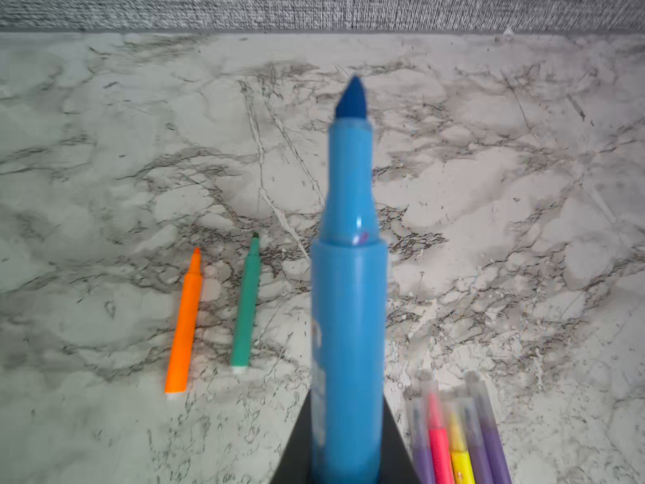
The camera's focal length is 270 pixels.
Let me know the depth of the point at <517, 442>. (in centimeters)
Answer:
22.9 cm.
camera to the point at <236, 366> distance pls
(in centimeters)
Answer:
23.3 cm.
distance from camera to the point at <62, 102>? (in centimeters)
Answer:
33.3 cm.
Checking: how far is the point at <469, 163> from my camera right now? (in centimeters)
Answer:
33.2 cm.
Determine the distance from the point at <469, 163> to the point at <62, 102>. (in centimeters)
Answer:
48.7 cm.
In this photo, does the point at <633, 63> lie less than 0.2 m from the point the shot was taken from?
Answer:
No.
